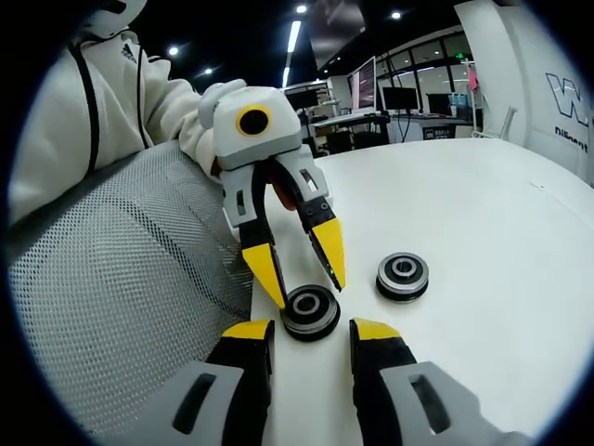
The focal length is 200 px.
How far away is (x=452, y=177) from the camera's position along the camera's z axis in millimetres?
289

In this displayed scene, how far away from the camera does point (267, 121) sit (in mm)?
136

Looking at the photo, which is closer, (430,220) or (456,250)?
(456,250)

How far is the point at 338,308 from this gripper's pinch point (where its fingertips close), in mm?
21

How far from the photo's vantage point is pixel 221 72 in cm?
305.8

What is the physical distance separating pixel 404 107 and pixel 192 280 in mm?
2955

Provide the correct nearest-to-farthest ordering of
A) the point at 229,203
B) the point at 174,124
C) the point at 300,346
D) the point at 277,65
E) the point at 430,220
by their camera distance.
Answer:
the point at 300,346, the point at 229,203, the point at 430,220, the point at 174,124, the point at 277,65

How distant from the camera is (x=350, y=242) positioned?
0.690 ft

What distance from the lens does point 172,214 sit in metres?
0.18

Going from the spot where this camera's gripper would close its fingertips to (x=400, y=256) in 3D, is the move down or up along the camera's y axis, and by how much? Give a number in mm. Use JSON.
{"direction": "up", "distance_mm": 39}

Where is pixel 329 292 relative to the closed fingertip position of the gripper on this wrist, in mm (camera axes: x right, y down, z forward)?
(14, -15, 14)

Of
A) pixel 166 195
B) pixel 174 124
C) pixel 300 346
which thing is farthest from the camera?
pixel 174 124

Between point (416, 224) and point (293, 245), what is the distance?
14.9 centimetres

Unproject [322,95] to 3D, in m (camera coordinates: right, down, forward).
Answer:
(0.457, -3.591, 4.410)

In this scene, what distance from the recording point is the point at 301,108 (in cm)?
334.3

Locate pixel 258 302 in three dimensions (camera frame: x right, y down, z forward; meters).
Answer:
(-0.043, 0.068, 0.169)

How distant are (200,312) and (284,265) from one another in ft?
0.33

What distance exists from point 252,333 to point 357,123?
0.83 m

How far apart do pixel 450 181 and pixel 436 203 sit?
0.10 meters

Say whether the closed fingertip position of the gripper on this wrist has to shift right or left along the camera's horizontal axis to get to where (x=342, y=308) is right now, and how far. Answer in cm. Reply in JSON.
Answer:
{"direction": "right", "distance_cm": 2.5}

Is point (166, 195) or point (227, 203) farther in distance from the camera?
point (166, 195)

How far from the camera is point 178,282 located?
0.15 meters

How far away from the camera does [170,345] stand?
0.11m

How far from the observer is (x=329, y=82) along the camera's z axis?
4.26 metres

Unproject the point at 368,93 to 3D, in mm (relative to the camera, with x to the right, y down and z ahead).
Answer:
(260, -556, 639)

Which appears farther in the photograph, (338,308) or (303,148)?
(303,148)

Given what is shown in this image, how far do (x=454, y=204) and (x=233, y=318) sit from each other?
32.0cm
